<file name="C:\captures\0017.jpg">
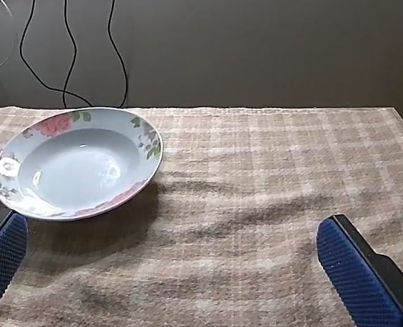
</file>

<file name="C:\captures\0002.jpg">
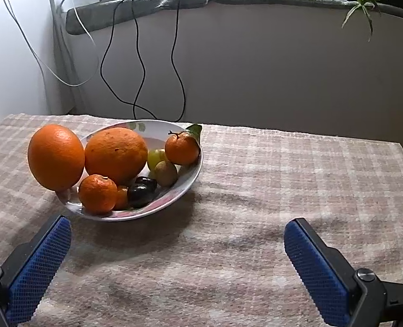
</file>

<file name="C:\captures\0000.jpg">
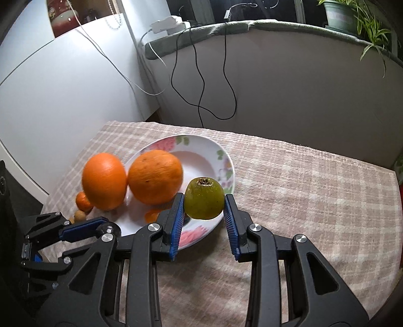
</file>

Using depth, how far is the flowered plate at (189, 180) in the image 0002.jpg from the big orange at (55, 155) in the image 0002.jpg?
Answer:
about 13.6 centimeters
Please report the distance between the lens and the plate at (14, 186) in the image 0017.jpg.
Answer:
about 31.4 centimeters
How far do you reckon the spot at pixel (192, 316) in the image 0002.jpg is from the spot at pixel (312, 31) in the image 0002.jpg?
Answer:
about 60.3 centimeters
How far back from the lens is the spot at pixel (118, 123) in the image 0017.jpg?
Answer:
about 39.0 centimeters
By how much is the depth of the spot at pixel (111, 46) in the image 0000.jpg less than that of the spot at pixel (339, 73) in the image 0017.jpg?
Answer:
32.9 centimeters
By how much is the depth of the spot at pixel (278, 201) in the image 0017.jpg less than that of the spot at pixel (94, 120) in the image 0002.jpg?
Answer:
11.4 centimeters
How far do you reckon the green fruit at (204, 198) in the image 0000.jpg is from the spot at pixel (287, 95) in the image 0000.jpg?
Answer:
about 46.3 centimeters
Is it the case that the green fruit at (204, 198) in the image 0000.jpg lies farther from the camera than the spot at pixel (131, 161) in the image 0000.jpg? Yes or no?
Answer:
no
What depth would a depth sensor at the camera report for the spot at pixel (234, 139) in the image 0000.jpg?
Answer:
about 26.3 centimeters
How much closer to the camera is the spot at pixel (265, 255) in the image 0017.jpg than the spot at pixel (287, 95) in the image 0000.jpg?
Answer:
12.6 centimeters
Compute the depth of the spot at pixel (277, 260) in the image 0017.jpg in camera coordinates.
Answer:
about 27.4 centimeters
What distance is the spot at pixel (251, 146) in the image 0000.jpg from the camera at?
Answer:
about 24.2 centimeters
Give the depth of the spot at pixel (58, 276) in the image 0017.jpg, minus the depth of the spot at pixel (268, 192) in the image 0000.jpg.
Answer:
7.5 centimeters
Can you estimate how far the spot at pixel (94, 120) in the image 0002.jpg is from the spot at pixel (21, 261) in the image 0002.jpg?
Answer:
about 40.8 centimeters
